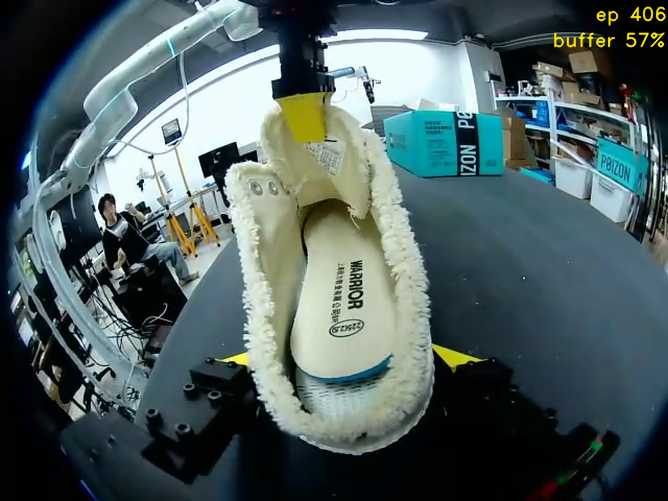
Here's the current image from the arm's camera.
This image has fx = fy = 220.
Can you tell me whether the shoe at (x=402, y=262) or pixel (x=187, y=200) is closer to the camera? The shoe at (x=402, y=262).
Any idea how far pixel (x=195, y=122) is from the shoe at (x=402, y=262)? 409 centimetres.
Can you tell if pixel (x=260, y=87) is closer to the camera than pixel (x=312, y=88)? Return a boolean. False
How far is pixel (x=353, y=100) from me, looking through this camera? 245 centimetres.
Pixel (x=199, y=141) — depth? 253 centimetres.
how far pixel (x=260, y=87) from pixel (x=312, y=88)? 367 centimetres.
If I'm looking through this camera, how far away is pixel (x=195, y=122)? 234 centimetres.
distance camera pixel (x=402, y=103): 261 centimetres.
